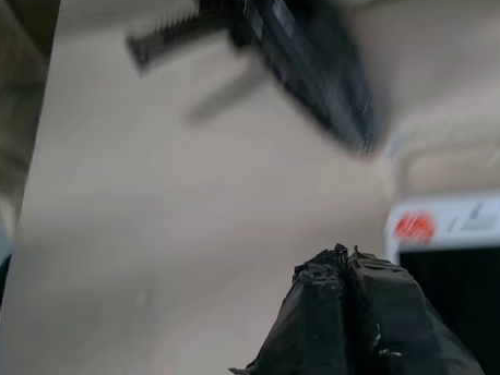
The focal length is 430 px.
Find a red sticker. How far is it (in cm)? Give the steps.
Location: (416, 226)
Endpoints: (395, 227), (436, 227)
Span in pixels = 436 − 395 = 41 px
Physical span ≈ 1.4 cm
Depth = focal length × physical span ÷ span in pixels = 430 × 1.4 ÷ 41 = 14.7 cm
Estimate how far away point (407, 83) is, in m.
0.179
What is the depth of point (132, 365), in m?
0.154
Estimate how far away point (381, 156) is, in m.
0.167
